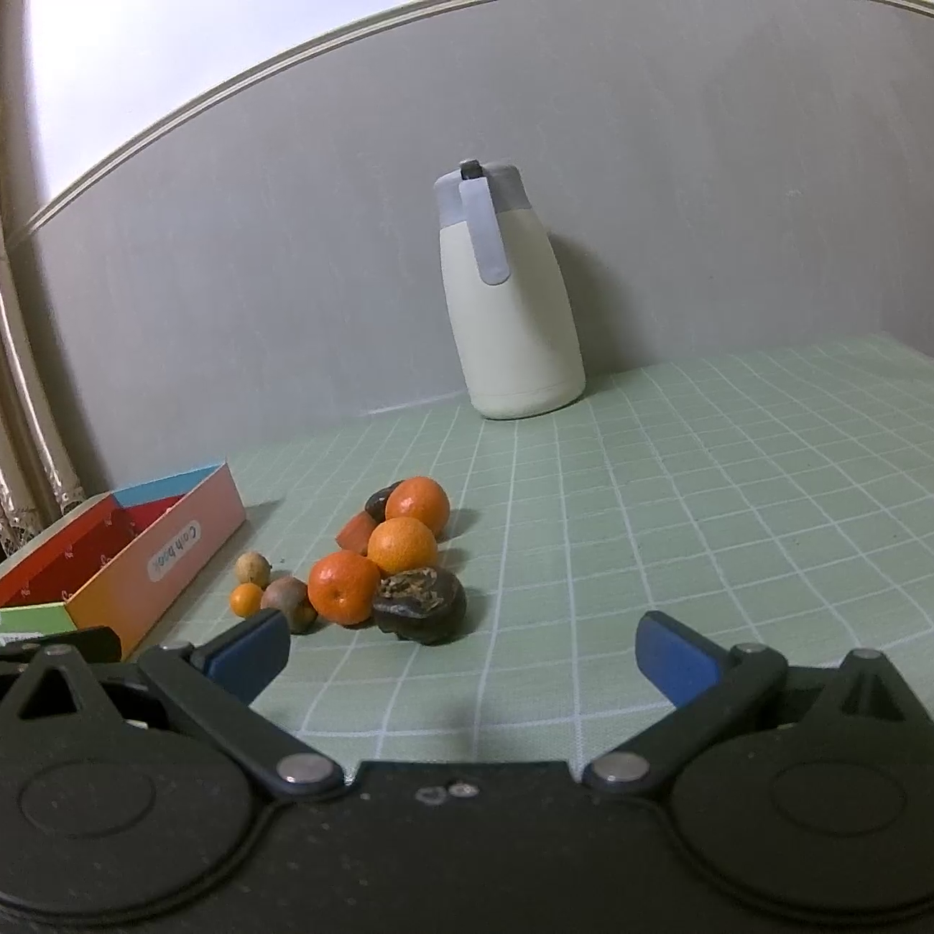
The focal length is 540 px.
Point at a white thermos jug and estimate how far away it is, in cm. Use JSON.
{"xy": [511, 319], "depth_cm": 51.0}
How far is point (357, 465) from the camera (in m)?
0.55
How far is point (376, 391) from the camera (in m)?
0.71
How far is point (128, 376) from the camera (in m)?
0.76
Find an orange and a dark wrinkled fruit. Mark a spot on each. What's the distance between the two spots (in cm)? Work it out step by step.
Orange: at (343, 582), depth ~ 27.0 cm
Dark wrinkled fruit: at (419, 604), depth ~ 24.6 cm
Difference across the image ~ 4.2 cm
Depth difference = 27.0 - 24.6 = 2.4 cm
Total distance = sqrt(difference across the image**2 + depth difference**2) = sqrt(4.2**2 + 2.4**2) = 4.8 cm
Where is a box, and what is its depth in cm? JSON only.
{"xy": [116, 562], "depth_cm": 30.4}
